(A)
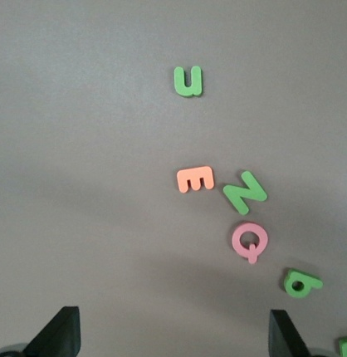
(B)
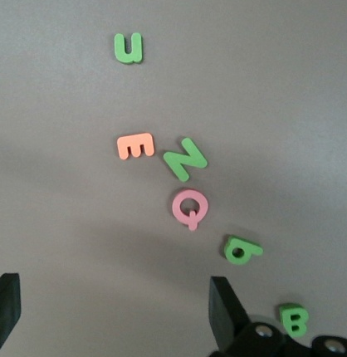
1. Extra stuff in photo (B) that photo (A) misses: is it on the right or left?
right
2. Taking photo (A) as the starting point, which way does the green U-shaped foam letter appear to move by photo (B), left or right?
left
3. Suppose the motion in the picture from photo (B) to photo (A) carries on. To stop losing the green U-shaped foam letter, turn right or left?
right
